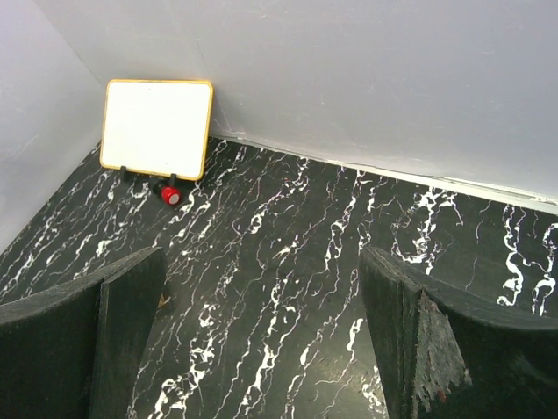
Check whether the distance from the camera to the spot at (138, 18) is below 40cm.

no

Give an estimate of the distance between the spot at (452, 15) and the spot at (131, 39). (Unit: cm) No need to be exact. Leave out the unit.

62

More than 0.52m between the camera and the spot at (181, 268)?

yes

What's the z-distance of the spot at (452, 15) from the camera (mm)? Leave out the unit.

421

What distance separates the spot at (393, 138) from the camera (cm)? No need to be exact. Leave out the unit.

62

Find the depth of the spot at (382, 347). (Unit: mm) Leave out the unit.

117

